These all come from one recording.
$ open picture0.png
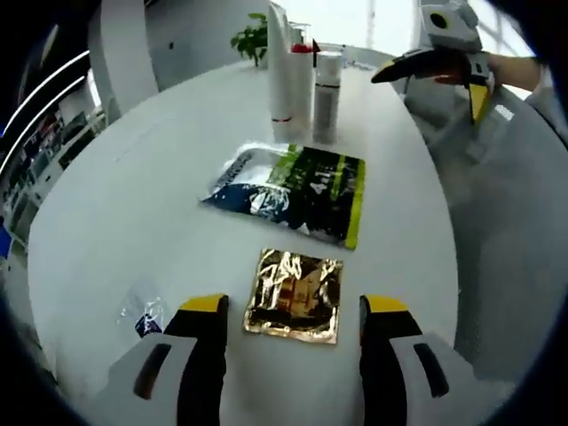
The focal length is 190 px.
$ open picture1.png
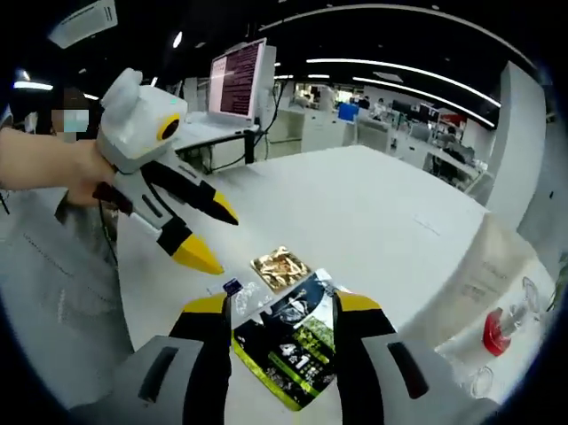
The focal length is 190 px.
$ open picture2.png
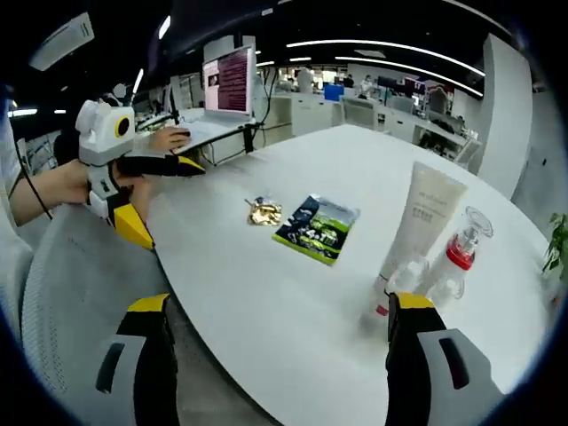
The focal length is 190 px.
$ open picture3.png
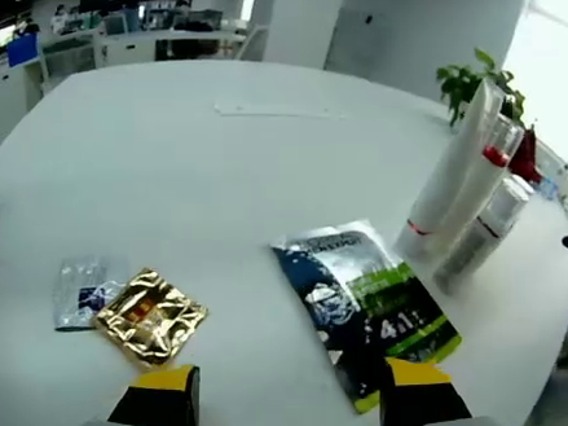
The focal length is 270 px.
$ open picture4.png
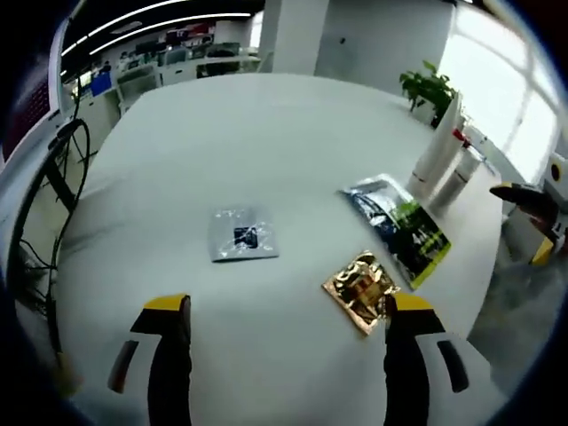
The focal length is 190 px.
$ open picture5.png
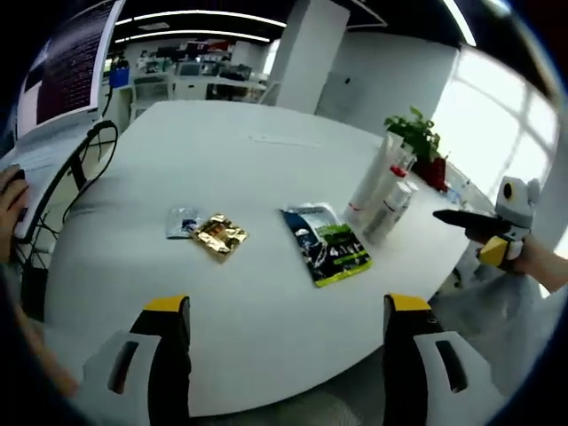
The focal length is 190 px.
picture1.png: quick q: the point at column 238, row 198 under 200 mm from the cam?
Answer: no
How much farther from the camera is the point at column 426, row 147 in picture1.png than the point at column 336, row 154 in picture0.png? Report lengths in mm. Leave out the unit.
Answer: 1548
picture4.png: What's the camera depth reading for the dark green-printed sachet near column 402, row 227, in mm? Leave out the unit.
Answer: 208
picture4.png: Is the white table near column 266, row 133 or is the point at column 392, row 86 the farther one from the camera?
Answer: point at column 392, row 86
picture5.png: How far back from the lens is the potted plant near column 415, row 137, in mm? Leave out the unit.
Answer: 786
